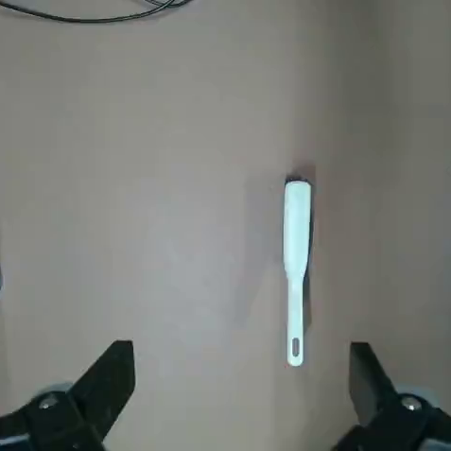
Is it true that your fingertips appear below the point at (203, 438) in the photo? No.
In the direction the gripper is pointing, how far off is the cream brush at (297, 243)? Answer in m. Ignoring sideways offset, the cream brush at (297, 243) is ahead of the fingertips along the gripper's pointing direction by 0.397 meters.
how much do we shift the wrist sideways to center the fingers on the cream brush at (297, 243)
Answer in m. The horizontal offset in the image from the tool tip to the cream brush at (297, 243) is 0.052 meters right.
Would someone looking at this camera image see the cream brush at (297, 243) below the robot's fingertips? No.
